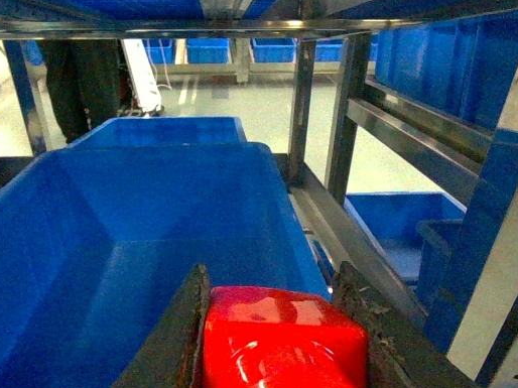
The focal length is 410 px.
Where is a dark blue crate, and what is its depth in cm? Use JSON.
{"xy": [88, 266], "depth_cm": 60.3}
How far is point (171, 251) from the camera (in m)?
0.64
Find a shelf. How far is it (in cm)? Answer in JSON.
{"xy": [350, 115], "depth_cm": 94.5}
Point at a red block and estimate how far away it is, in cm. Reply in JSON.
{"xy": [281, 357], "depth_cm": 7.0}
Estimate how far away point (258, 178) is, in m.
0.60
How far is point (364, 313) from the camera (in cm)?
7.7
